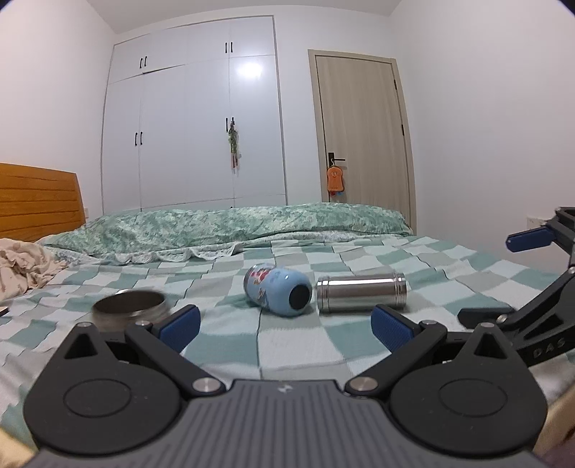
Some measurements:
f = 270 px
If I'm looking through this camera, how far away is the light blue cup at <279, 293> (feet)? 1.4
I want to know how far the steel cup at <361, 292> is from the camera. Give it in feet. 1.4
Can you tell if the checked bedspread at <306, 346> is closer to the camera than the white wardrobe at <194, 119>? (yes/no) yes
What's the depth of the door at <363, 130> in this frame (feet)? 7.3
